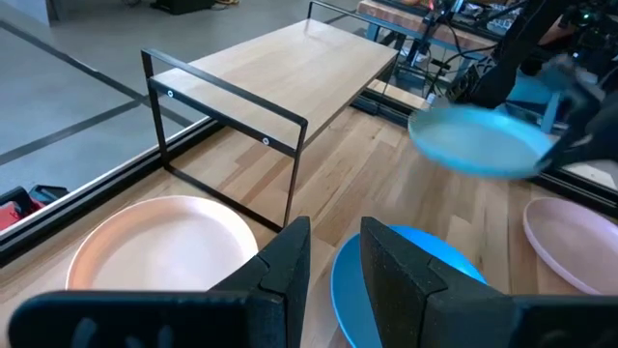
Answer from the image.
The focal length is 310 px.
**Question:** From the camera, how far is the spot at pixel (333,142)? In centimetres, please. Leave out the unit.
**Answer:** 59.1

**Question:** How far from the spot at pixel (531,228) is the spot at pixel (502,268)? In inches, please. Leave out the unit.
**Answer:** 5.1

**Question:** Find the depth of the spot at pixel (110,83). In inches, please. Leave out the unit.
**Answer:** 82.6

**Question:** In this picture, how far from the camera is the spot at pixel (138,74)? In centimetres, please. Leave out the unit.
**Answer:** 225.0

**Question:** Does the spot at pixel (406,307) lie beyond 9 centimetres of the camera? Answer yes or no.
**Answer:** No

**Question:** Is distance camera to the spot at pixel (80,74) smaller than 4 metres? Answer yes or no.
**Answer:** Yes

